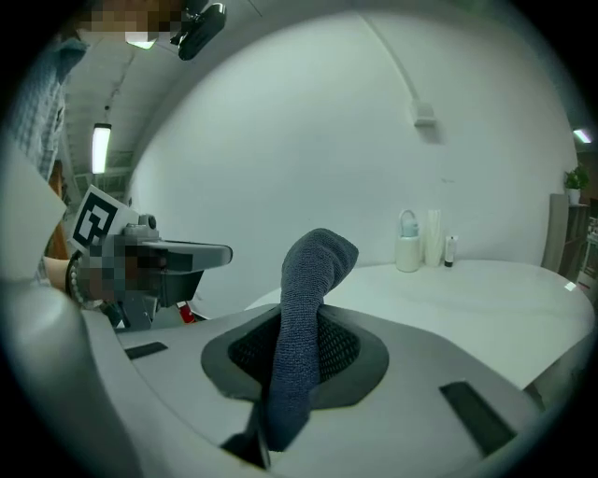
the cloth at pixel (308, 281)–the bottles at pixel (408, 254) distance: 0.494 meters
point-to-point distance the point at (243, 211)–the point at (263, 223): 0.140 meters
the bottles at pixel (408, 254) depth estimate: 0.415 meters
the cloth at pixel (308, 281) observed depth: 0.095 meters
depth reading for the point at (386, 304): 0.324 meters
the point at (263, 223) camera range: 0.680 meters
